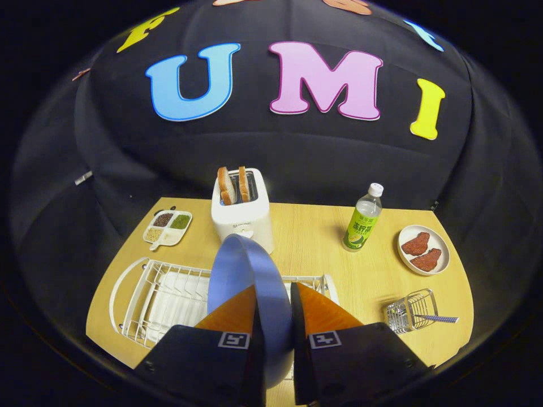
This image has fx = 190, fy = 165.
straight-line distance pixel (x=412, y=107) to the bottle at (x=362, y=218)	0.521 meters
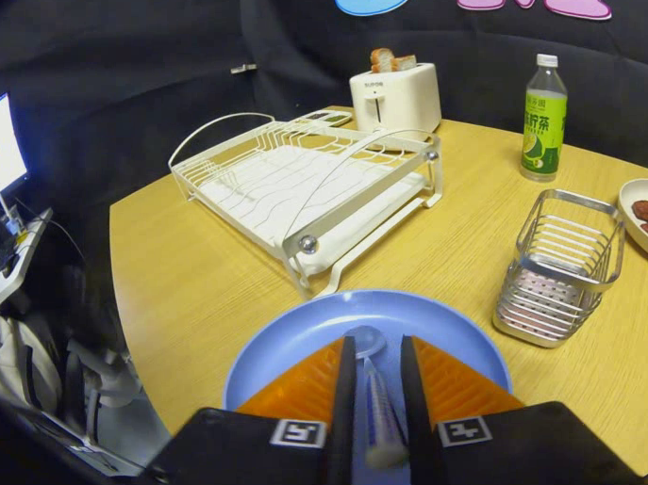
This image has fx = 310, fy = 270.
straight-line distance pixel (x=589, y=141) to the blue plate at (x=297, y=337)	0.709 meters
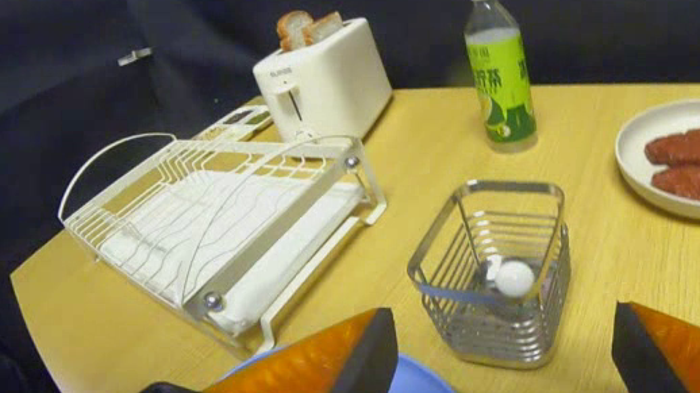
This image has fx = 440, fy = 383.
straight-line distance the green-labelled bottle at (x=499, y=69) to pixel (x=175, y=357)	0.465 meters
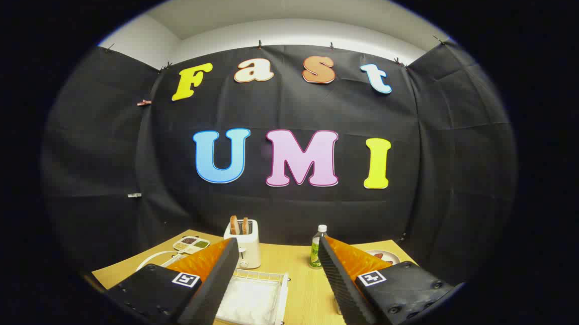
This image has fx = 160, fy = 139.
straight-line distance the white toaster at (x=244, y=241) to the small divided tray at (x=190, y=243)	0.347 meters
